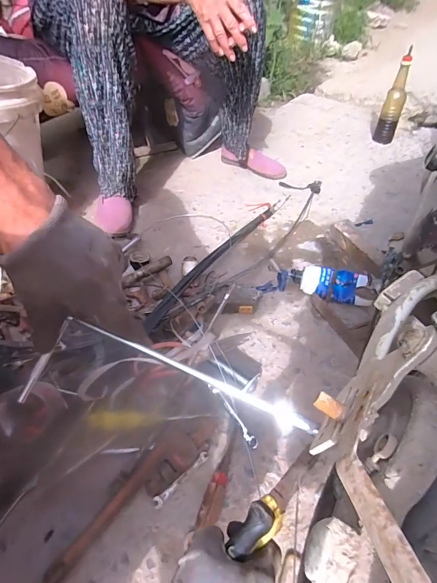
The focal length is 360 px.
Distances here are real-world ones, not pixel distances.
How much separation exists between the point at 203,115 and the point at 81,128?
53.0 centimetres

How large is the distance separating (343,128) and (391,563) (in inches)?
67.54

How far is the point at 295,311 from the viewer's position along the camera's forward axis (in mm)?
785

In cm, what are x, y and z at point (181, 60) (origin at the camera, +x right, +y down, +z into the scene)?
(-10.6, -67.6, 107.0)

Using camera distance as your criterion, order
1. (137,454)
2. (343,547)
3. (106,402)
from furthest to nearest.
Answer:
1. (106,402)
2. (137,454)
3. (343,547)

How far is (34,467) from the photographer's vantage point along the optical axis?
52.8 cm

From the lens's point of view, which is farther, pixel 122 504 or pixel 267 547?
pixel 122 504

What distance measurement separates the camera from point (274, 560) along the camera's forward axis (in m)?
0.304

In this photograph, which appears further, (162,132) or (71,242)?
(162,132)

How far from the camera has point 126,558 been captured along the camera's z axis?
0.460 m

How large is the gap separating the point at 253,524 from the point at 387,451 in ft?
0.481

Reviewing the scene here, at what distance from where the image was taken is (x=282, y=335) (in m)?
0.735

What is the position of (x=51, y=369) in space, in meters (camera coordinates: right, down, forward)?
(-0.301, 0.142, 0.647)

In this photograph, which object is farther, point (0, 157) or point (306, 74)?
point (306, 74)

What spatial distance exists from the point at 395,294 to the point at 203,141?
1111 mm

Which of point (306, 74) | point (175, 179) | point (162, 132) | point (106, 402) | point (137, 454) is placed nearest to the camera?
point (137, 454)

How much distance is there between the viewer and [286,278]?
83.4 centimetres

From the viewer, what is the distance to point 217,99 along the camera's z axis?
1.148 meters

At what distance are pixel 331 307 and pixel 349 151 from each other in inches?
35.87

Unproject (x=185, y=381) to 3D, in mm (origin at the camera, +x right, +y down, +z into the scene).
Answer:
(-58, 159, 623)

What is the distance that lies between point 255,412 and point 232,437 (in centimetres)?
5.5

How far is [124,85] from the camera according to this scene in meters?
0.817

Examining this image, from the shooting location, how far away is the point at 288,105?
1.769 m
